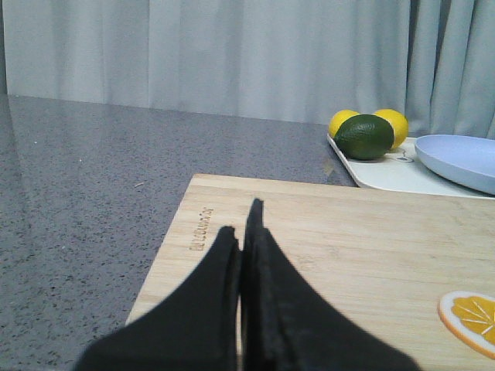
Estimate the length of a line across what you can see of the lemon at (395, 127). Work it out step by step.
Real span ≈ 5.9 cm
Edge pixels: (386, 109), (403, 141)
Span in pixels = sqrt((403 - 386)^2 + (141 - 109)^2) = 36 px
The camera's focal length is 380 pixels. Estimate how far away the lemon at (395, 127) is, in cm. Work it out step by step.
Depth = focal length * real span / span in pixels = 380 * 5.9 / 36 = 62.3 cm
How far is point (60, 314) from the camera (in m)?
0.224
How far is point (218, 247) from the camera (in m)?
0.106
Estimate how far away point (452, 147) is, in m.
0.617
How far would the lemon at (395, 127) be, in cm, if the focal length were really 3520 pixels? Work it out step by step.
Depth = focal length * real span / span in pixels = 3520 * 5.9 / 36 = 576.9 cm
